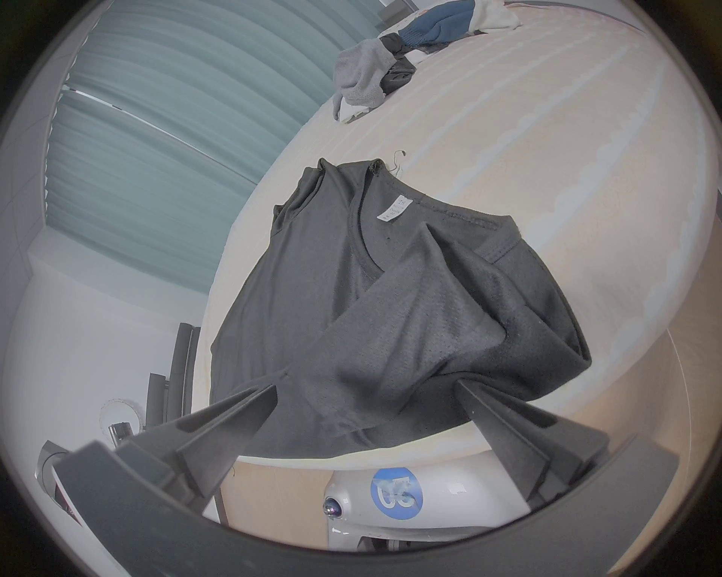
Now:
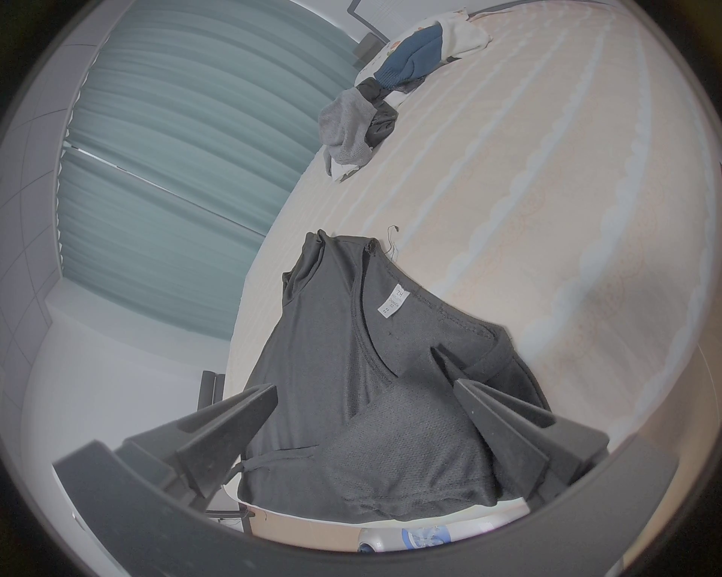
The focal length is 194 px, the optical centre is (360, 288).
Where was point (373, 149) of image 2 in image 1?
[387, 95]
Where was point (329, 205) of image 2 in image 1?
[333, 143]
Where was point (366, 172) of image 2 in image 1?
[376, 113]
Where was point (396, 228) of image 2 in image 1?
[403, 152]
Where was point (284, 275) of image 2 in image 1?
[276, 208]
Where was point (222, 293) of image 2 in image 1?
[206, 243]
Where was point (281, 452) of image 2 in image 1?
[252, 381]
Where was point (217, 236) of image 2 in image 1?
[207, 182]
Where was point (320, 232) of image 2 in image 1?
[322, 161]
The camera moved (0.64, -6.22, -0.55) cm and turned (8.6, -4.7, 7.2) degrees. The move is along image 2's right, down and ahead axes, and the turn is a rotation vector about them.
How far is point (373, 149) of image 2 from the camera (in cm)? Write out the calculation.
Same point in image 1: (387, 95)
Lens distortion: too large to triangulate
Depth by eye ≈ 35.6 cm
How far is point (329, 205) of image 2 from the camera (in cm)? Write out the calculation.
Same point in image 1: (333, 143)
Lens distortion: too large to triangulate
Depth by eye ≈ 41.8 cm
